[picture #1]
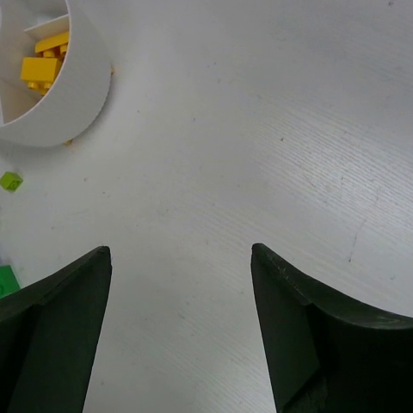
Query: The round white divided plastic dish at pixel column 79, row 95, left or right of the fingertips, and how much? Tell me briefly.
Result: Best guess: 93 millimeters left.
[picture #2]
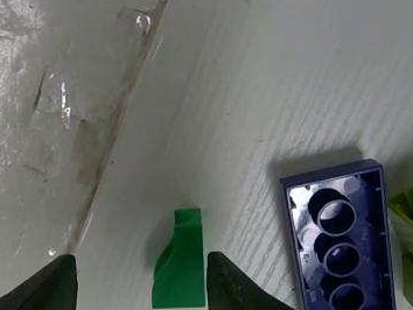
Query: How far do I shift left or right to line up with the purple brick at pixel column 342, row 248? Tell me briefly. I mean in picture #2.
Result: My estimate is 69 millimeters right.
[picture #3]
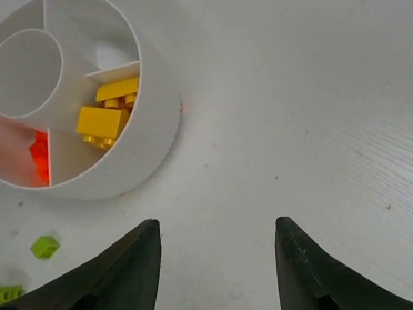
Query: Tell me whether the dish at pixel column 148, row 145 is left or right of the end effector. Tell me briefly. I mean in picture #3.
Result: Easy: left.
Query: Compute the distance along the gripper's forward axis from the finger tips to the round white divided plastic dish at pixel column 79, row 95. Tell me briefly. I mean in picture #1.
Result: 186 millimeters in the pointing direction.
